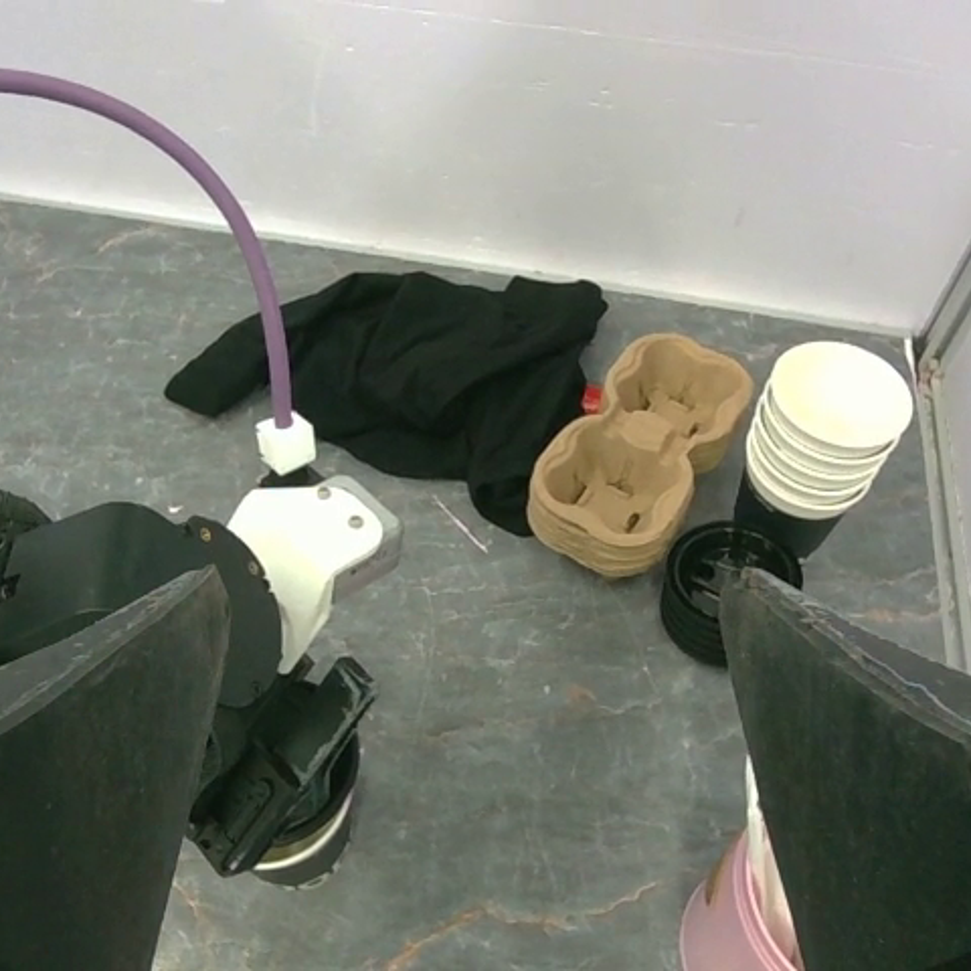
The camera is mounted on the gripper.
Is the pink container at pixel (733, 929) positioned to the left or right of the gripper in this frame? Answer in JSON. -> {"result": "right"}
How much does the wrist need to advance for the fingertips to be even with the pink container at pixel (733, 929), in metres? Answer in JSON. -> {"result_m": 0.019}
